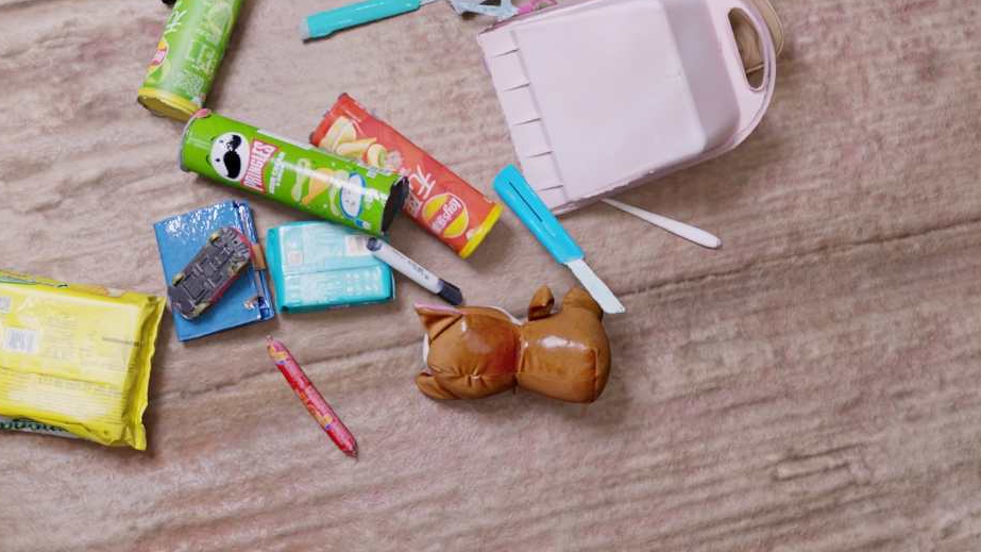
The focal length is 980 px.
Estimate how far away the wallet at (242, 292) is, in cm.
102.9
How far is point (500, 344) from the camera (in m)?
0.935
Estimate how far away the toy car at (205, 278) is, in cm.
99.3
